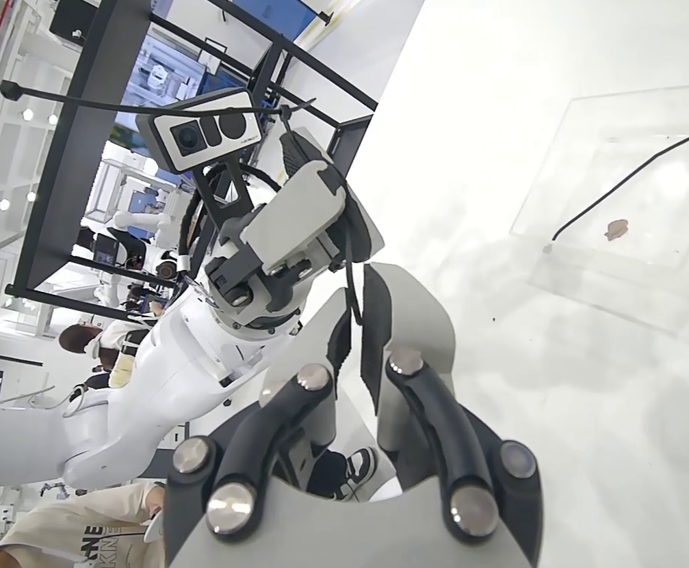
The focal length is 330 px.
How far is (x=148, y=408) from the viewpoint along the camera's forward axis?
36.0 cm

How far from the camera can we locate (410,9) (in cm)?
203.6

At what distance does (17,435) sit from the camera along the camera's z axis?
358mm

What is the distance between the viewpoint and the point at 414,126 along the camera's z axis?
1.391ft

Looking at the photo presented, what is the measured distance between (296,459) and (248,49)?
4603mm

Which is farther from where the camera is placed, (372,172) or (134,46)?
(134,46)

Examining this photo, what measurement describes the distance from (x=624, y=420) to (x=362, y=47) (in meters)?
3.131

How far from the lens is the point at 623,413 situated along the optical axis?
16.5cm

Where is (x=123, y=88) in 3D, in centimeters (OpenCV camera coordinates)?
(-58.1, -50.1, 84.0)

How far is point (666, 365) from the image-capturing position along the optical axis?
15.5 centimetres

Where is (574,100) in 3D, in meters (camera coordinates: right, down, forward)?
(0.179, -0.142, 0.241)

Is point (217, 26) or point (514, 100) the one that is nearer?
point (514, 100)

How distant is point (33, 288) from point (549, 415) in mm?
933

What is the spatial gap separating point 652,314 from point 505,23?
0.344 m

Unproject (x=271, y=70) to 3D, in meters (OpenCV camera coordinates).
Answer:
(-0.197, -0.534, 0.824)

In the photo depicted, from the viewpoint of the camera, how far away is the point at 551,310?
0.212 m

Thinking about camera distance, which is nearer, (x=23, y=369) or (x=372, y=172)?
(x=372, y=172)

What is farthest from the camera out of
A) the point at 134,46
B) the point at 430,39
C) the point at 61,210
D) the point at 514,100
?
the point at 134,46

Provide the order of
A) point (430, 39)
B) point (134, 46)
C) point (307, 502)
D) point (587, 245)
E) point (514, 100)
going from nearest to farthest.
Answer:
point (307, 502), point (587, 245), point (514, 100), point (430, 39), point (134, 46)

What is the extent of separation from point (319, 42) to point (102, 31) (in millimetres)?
4046

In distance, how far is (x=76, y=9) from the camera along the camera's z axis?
2.792 metres

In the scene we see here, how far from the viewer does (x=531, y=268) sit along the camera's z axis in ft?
0.764

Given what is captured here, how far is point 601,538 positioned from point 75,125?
944 mm
